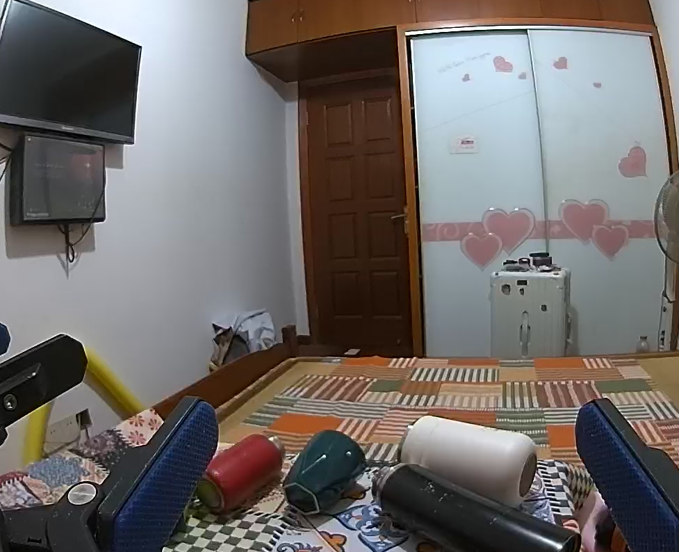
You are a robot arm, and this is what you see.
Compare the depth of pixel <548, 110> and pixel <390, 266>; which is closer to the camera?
pixel <548, 110>
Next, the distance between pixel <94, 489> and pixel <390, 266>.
3.00 m
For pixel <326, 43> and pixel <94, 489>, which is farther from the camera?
pixel <326, 43>
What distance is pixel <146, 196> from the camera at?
1.76 m
